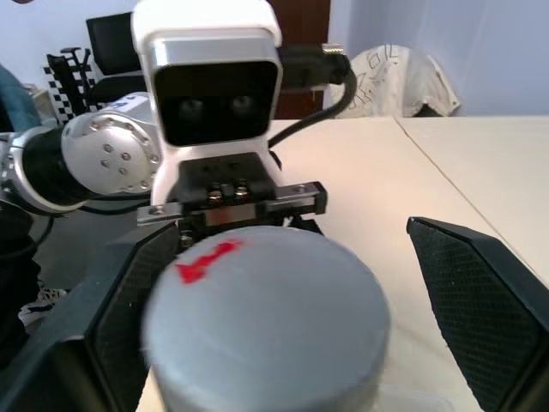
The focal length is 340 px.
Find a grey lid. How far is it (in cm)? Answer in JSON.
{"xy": [280, 328], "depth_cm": 6.4}
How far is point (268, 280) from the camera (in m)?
0.07
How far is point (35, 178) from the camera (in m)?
0.25
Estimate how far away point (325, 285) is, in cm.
7.3
